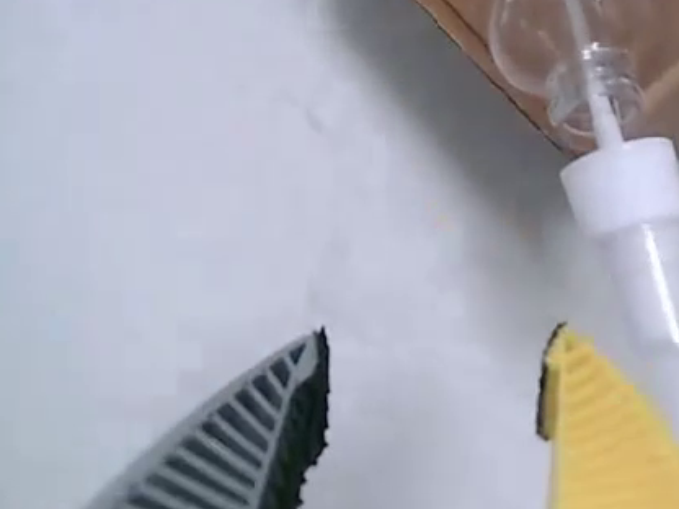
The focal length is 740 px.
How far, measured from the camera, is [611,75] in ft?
0.445

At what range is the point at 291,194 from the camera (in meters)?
0.252

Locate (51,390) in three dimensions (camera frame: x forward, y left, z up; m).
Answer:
(0.295, 0.111, -0.053)

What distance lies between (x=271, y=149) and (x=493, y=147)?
0.260 feet

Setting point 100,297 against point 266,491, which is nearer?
point 266,491

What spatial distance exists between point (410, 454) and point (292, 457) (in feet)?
0.415

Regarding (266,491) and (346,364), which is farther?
(346,364)

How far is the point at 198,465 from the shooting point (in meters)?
0.097

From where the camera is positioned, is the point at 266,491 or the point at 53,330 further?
the point at 53,330

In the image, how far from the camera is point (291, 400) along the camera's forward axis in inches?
4.36

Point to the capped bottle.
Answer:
[568,2]

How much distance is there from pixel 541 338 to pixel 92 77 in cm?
20.3

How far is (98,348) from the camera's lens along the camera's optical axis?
28.6 cm

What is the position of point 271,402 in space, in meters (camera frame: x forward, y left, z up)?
(0.110, 0.010, -0.022)

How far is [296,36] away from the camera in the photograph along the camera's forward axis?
0.255 metres

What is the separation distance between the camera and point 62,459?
29.0 centimetres

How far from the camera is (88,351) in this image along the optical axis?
288 mm

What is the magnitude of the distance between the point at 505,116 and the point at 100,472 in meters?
0.193
